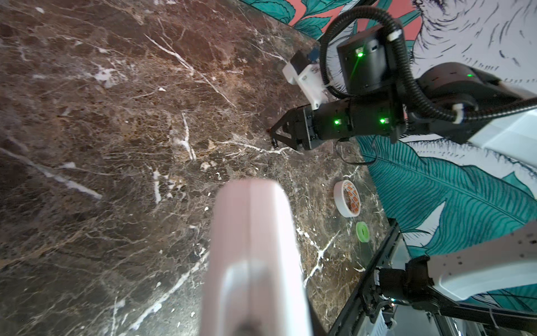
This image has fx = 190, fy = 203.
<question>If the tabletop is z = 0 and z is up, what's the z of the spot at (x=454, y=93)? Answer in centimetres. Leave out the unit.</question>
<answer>26.7</answer>
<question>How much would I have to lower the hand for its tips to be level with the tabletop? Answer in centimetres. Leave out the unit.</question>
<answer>17.9</answer>
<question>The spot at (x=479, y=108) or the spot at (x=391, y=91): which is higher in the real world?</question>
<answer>spot at (x=479, y=108)</answer>
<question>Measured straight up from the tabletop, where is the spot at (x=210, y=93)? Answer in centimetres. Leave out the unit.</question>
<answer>0.0</answer>
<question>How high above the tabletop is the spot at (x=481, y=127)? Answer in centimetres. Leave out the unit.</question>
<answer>27.5</answer>
